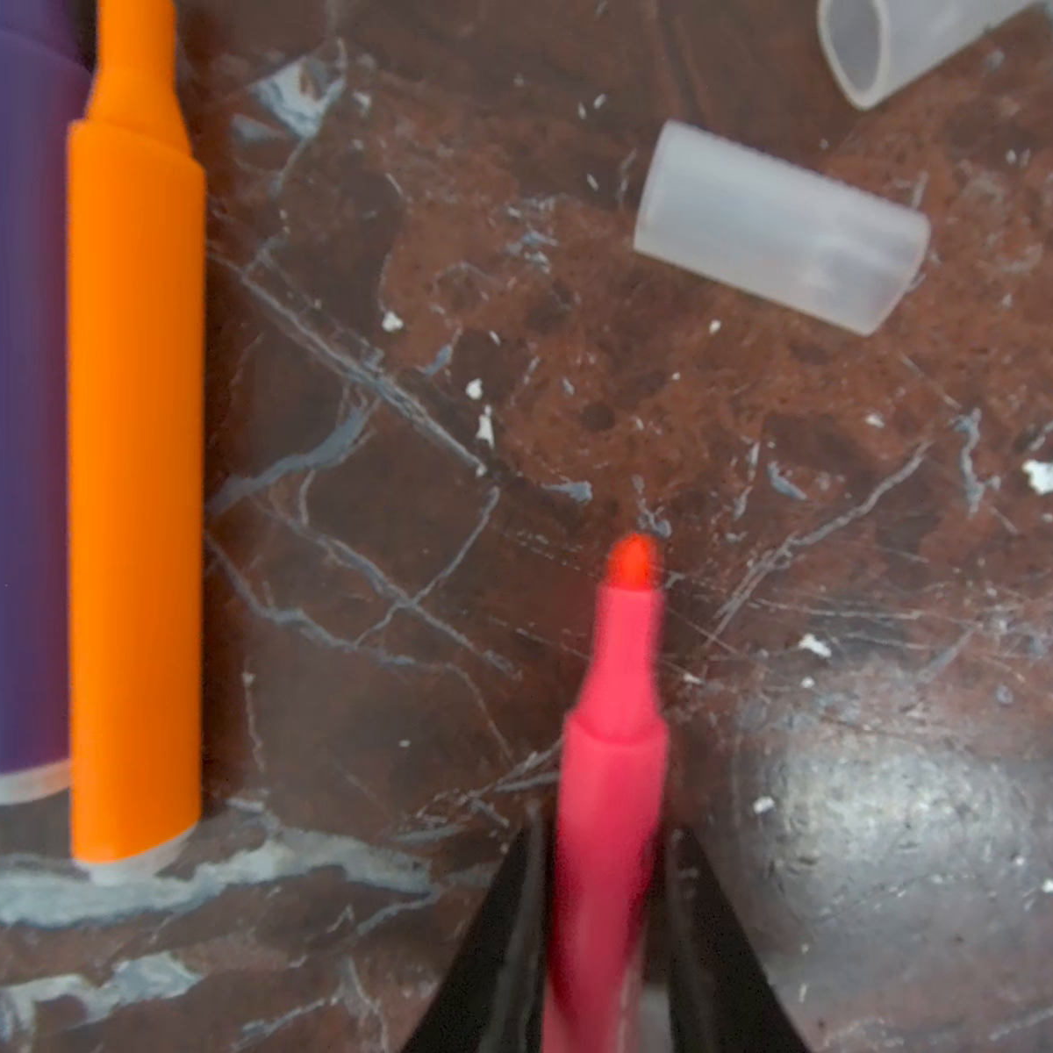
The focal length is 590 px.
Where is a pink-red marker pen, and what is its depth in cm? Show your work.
Position in the image: (617, 729)
Edges: (558, 791), (661, 798)
Span in pixels = sqrt((661 - 558)^2 + (798 - 791)^2) = 103 px
True span ≈ 1.5 cm
Depth = focal length * true span / span in pixels = 590 * 1.5 / 103 = 8.6 cm
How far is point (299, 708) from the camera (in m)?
0.097
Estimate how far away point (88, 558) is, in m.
0.081
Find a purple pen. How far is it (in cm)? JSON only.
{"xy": [14, 68], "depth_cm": 7.7}
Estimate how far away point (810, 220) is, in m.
0.076
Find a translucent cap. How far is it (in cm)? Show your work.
Position in the image: (751, 221)
Edges: (647, 182), (911, 280)
Span in pixels = sqrt((911 - 647)^2 + (280 - 182)^2) = 282 px
True span ≈ 3.6 cm
Depth = focal length * true span / span in pixels = 590 * 3.6 / 282 = 7.5 cm
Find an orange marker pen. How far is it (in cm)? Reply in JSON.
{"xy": [137, 177], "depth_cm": 7.8}
